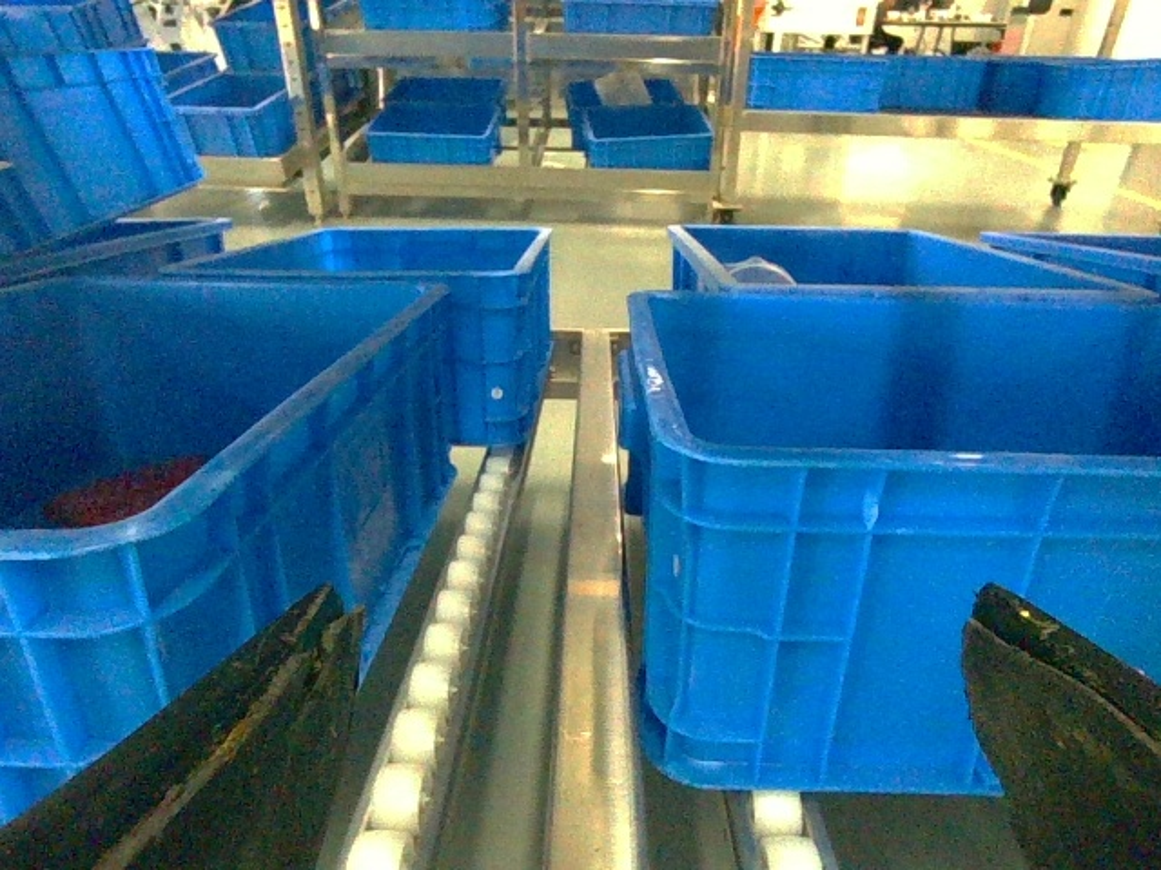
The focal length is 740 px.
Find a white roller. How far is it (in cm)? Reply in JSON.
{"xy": [775, 807], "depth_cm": 32.7}
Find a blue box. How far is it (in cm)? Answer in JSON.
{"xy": [811, 535], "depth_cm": 27.2}
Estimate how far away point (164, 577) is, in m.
0.222
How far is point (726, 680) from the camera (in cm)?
30.3
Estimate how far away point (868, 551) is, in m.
0.273
